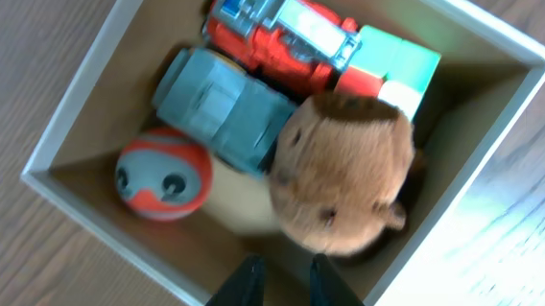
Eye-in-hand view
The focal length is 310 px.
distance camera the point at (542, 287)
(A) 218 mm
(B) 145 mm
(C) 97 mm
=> A
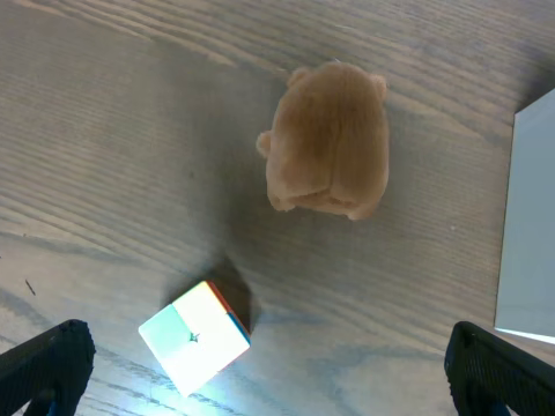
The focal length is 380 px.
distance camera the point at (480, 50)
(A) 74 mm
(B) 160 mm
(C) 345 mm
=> C
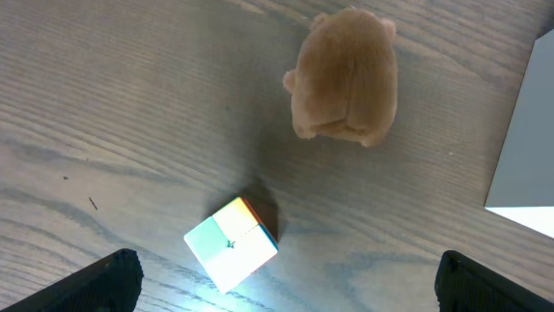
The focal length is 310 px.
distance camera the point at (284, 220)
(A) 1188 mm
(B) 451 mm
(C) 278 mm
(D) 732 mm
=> C
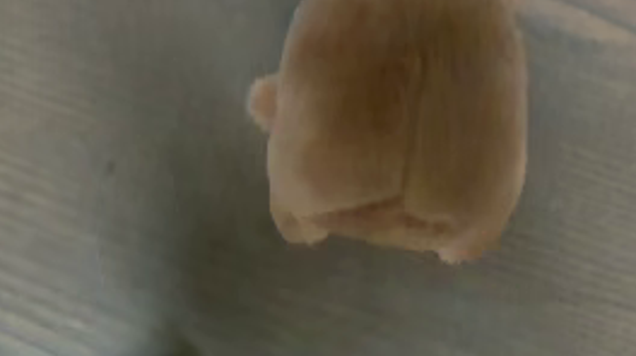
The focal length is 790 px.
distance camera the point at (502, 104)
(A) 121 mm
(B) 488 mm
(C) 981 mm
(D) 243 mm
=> D
